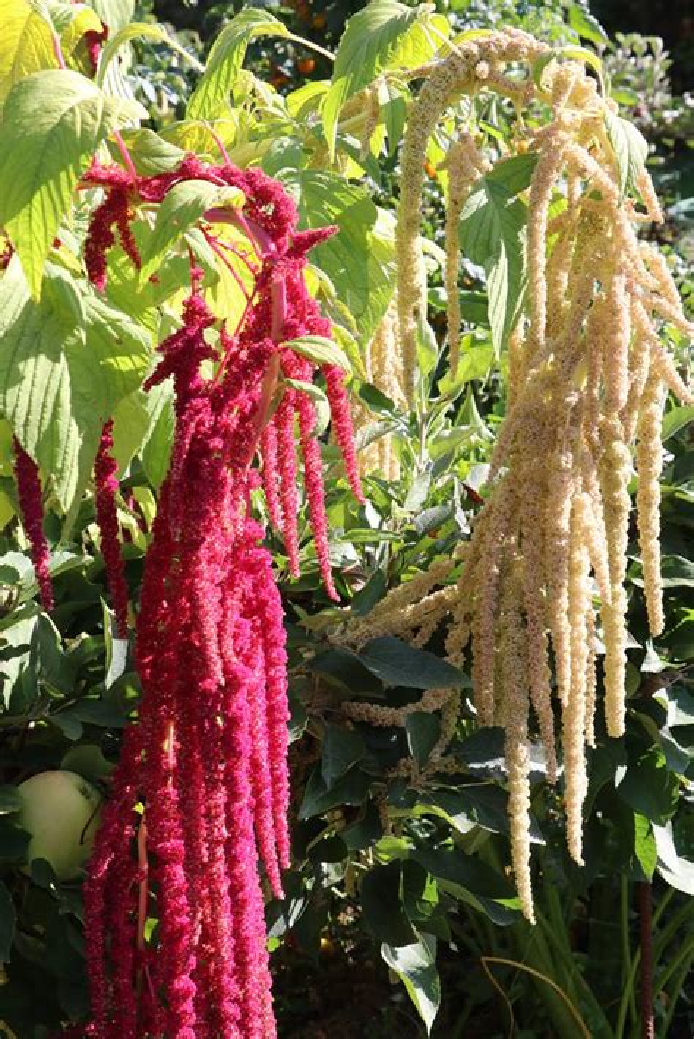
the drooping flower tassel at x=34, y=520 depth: 1.35 m
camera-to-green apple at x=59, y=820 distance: 1.64 m
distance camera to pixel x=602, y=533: 1.58 m
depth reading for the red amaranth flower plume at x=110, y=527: 1.40 m
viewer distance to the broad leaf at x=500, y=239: 1.54 m
